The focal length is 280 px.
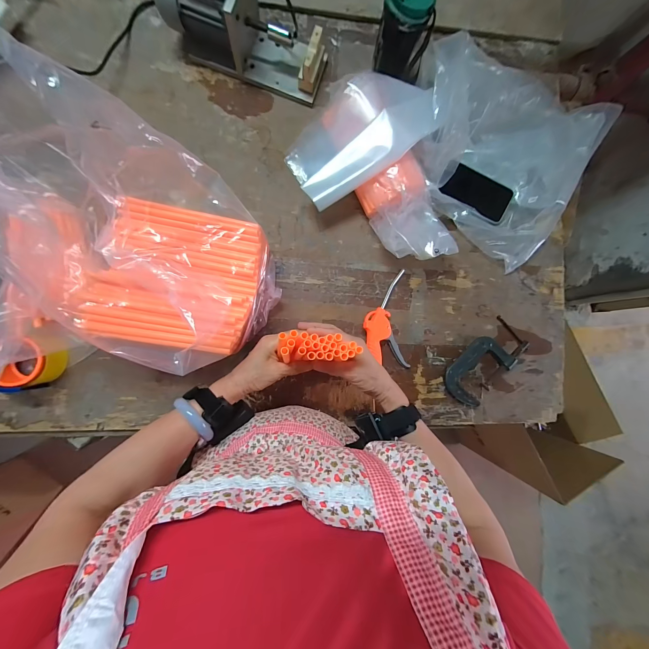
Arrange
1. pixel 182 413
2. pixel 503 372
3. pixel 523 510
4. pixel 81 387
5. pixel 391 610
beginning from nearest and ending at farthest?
pixel 391 610, pixel 182 413, pixel 81 387, pixel 503 372, pixel 523 510

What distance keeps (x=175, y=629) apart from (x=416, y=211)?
61.6 cm

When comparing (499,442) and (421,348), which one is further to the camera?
(499,442)

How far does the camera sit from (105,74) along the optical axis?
530 millimetres

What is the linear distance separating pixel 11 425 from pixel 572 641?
2.31 m

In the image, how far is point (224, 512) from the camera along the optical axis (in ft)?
0.63

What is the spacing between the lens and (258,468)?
258 millimetres

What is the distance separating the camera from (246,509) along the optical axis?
19.7 cm

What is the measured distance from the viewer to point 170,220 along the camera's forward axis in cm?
36.8

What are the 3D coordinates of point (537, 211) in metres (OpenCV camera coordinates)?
(0.449, -0.238, 0.591)

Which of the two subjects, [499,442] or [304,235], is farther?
[499,442]

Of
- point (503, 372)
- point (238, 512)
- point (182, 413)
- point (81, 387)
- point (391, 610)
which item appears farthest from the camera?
point (503, 372)

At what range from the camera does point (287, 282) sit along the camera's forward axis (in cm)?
55.3

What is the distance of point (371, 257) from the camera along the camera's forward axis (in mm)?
577

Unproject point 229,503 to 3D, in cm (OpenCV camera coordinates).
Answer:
(-6.6, 12.6, 19.6)

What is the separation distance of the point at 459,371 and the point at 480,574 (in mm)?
433

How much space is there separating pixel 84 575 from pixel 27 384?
1.497 feet

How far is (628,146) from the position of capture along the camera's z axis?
111.9cm

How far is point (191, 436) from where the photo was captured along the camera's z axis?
361 millimetres

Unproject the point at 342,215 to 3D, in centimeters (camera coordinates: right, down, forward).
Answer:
(3.7, -22.3, 57.2)

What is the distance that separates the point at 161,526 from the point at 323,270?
46.1 centimetres

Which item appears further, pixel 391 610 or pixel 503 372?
pixel 503 372

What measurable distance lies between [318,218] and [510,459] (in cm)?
107.4
